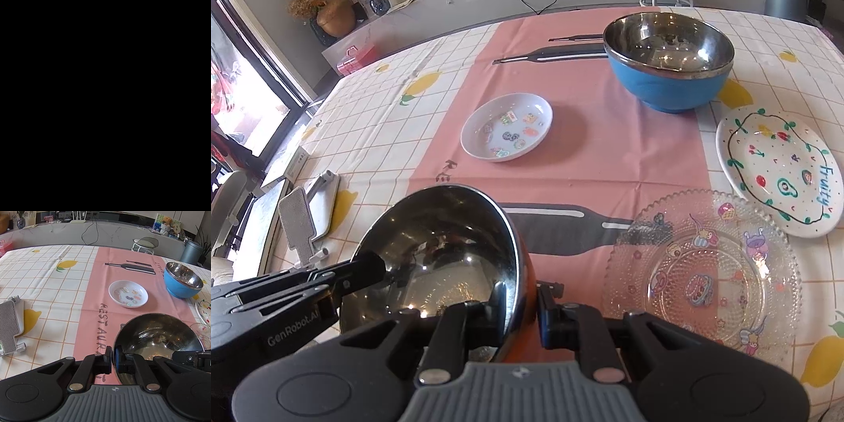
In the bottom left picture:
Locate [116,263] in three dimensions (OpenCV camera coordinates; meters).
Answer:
(0.034, -0.182, 0.425)

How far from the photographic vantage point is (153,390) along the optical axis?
0.054 metres

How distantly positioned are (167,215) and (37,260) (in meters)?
1.871

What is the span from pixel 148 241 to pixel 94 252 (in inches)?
45.96

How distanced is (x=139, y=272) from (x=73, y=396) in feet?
1.366

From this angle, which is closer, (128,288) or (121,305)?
(121,305)

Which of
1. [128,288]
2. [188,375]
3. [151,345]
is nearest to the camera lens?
[188,375]

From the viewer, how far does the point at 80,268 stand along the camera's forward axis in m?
0.387

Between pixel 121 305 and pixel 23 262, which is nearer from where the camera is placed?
pixel 121 305

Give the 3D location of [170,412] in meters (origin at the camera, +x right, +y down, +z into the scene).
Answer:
(0.026, 0.040, 0.038)

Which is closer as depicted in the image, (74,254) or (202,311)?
(202,311)

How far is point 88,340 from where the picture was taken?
0.766ft

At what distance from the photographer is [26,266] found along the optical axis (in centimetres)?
38.2

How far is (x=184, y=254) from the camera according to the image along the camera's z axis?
1407 millimetres

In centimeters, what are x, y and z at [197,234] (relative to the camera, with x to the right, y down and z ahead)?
(142.5, -132.4, 139.1)

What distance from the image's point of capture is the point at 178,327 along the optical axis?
0.170 m

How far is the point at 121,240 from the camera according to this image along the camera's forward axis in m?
1.466

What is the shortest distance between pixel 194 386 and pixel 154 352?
0.430 ft

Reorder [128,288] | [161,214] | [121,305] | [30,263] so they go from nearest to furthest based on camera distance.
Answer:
[121,305]
[128,288]
[30,263]
[161,214]

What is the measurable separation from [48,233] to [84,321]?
1734 mm

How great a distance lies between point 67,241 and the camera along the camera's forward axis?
149.0cm

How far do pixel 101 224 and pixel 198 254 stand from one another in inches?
51.46

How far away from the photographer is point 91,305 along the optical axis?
28.7 centimetres
